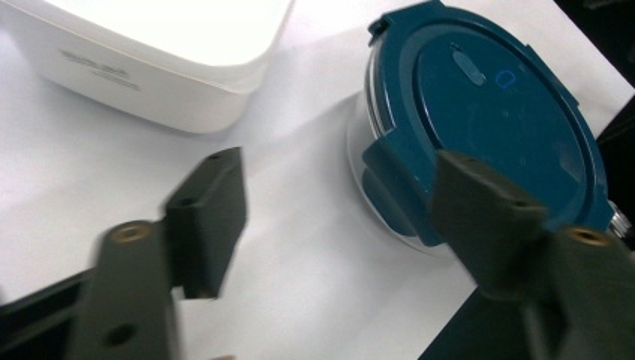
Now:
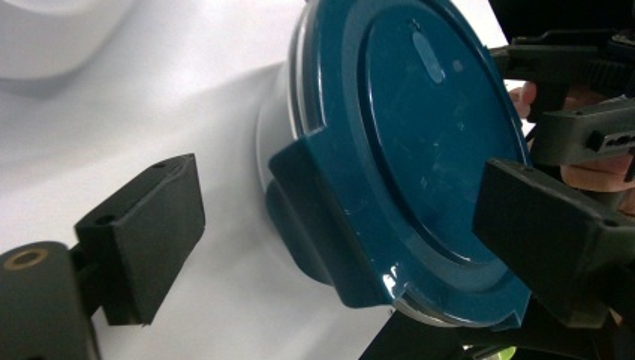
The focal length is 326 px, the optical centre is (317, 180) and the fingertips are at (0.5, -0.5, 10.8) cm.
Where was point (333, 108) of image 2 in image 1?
[398, 116]
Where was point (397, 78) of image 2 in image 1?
[444, 88]
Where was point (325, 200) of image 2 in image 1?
[404, 173]
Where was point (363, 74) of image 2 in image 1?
[417, 90]
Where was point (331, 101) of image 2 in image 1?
[397, 111]
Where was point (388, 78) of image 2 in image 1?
[437, 90]
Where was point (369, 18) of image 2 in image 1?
[416, 52]
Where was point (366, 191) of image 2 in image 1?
[429, 164]
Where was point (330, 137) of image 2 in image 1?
[398, 134]
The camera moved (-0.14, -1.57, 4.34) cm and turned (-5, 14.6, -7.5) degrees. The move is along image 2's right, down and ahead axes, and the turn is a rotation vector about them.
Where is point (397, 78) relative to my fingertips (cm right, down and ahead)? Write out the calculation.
Same point in image 1: (444, 88)
Lens distortion: small
With the camera's turn undone = (444, 88) rotated by (5, -14.6, 7.5) degrees = (369, 75)
Parallax in x = 369 - 397 = -28 px
Pixels from centre = 369 - 317 = 52 px
Depth = (focal length * move right - pixels from centre * move ahead) / parallax = (326 * (-0.14) - 52 * 4.34) / (-28) = (-45.64 - 225.68) / (-28) = -271.32 / (-28) = 9.7 cm
Right of the camera = (x - centre x) * depth / focal length = (397 - 317) * 9.7 / 326 = 2.4 cm
Down from the camera = (y - centre y) * depth / focal length = (78 - 180) * 9.7 / 326 = -3.0 cm
Offset = (right, down, depth) - fingertips = (2.4, -3.0, 9.7) - (0.5, -0.5, 10.8) = (1.9, -2.5, -1.1) cm
Between the fingers? no
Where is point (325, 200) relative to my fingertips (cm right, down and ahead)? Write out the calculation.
Same point in image 1: (404, 173)
Lens distortion: small
With the camera's turn undone = (404, 173) rotated by (5, -14.6, 7.5) degrees = (321, 151)
Parallax in y = 151 - 200 = -49 px
Pixels from centre = 151 - 180 = -29 px
Depth = (focal length * move down - pixels from centre * move ahead) / parallax = (326 * (-1.57) - (-29) * 4.34) / (-49) = (-511.82 - (-125.86)) / (-49) = -385.96 / (-49) = 7.9 cm
Right of the camera = (x - centre x) * depth / focal length = (325 - 317) * 7.9 / 326 = 0.2 cm
Down from the camera = (y - centre y) * depth / focal length = (200 - 180) * 7.9 / 326 = 0.5 cm
Offset = (right, down, depth) - fingertips = (0.2, 0.5, 7.9) - (0.5, -0.5, 10.8) = (-0.3, 1.0, -2.9) cm
Between the fingers? maybe
